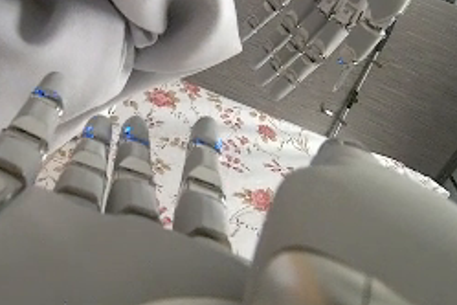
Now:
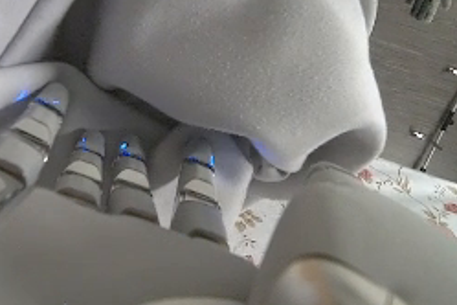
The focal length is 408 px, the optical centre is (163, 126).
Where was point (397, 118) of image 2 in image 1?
[309, 95]
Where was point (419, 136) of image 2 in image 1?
[328, 114]
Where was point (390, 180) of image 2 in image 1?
[292, 141]
